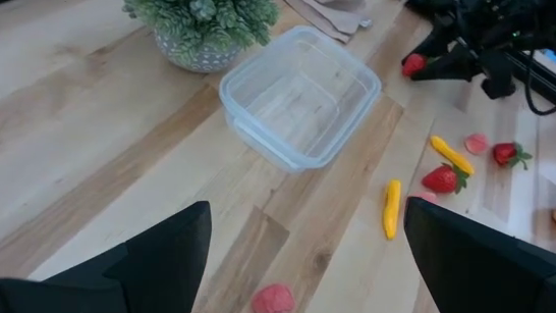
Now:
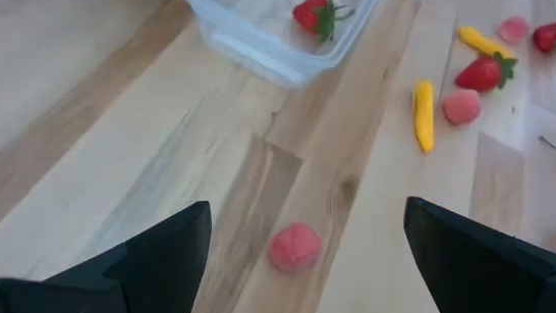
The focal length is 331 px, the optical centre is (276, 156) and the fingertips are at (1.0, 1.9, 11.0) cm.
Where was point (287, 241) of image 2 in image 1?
[268, 297]
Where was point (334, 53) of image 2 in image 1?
[323, 156]
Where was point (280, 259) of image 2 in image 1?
[261, 310]
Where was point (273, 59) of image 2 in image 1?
[276, 150]
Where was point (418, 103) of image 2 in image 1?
[388, 197]
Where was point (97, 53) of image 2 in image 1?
[146, 125]
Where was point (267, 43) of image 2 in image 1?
[271, 139]
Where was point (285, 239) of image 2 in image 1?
[267, 295]
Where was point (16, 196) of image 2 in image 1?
[75, 229]
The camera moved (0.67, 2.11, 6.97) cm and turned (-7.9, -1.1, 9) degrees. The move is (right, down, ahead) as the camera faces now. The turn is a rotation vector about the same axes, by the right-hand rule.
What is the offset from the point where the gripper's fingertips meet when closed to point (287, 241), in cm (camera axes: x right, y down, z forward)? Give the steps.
Match in image 1: (268, 297)
Lens distortion: small
Corrected for the turn = (268, 297) rotated by (7.9, 1.1, -9) degrees = (292, 245)
Parallax in x = 292 − 287 = 5 px, too small to triangulate
Estimated depth ≈ 18.4 cm
Right of the camera = (x − centre x) × depth ÷ focal length = (287 − 276) × 18.4 ÷ 331 = 0.6 cm
Down from the camera = (y − centre y) × depth ÷ focal length = (241 − 156) × 18.4 ÷ 331 = 4.7 cm
Offset = (right, down, depth) − fingertips = (0.6, 4.7, 18.4) − (1.0, 1.9, 11.0) = (-0.4, 2.8, 7.4) cm
Between the fingers? no
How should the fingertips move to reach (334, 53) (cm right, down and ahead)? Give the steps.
Match in image 1: (323, 156)
Lens distortion: small
Corrected for the turn = (323, 156) rotated by (7.9, 1.1, -9) degrees = (326, 102)
Parallax in y = 102 − 53 = 49 px
Pixels from centre = 102 − 156 = -54 px
Depth = (focal length × move down − pixels from centre × move ahead) ÷ parallax = (331 × 2.11 − (-54) × 6.97) ÷ 49 = (698.41 − (-376.38)) ÷ 49 = 1074.79 ÷ 49 = 21.9 cm
Right of the camera = (x − centre x) × depth ÷ focal length = (334 − 276) × 21.9 ÷ 331 = 3.8 cm
Down from the camera = (y − centre y) × depth ÷ focal length = (53 − 156) × 21.9 ÷ 331 = -6.8 cm
Offset = (right, down, depth) − fingertips = (3.8, -6.8, 21.9) − (1.0, 1.9, 11.0) = (2.8, -8.7, 10.9) cm
Between the fingers? no
